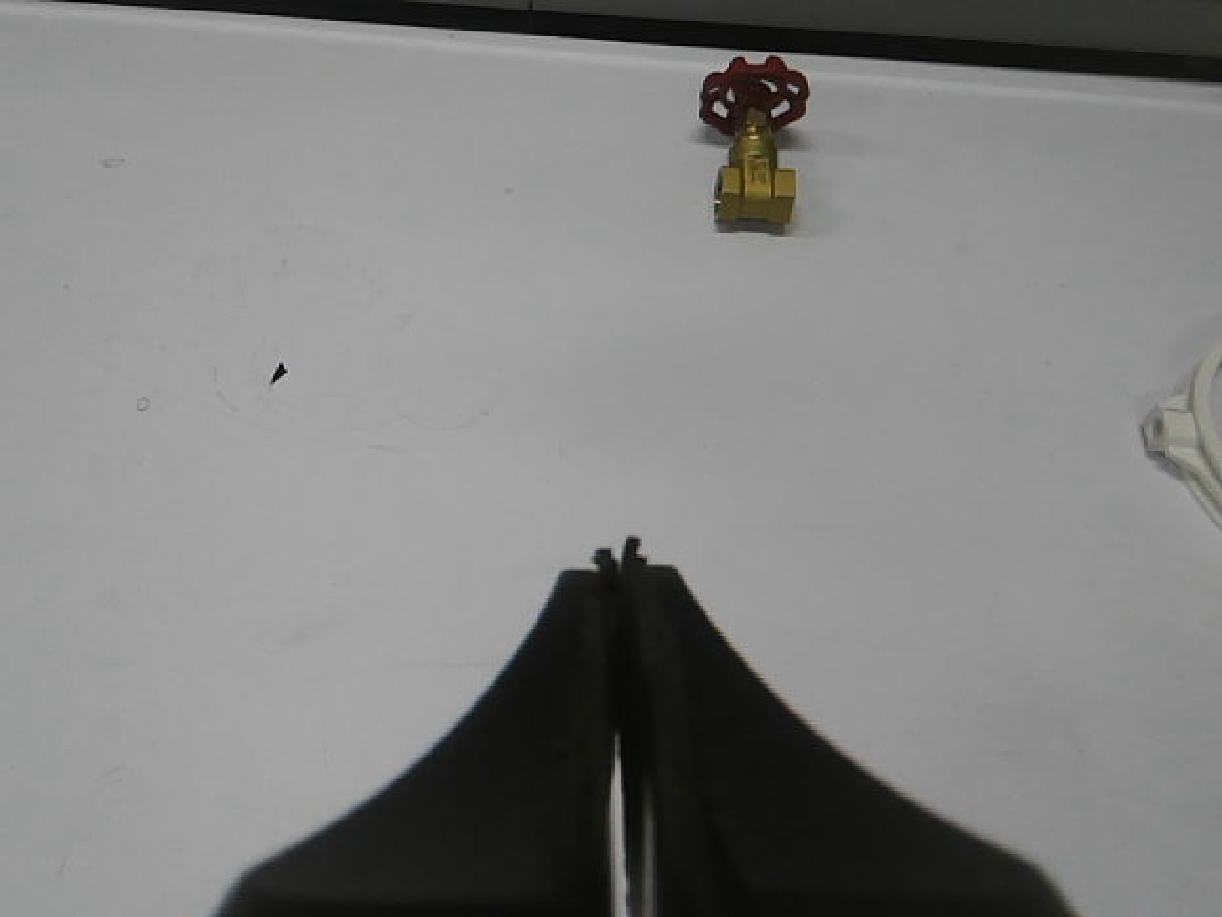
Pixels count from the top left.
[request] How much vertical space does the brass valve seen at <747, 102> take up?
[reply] 3.8 cm.
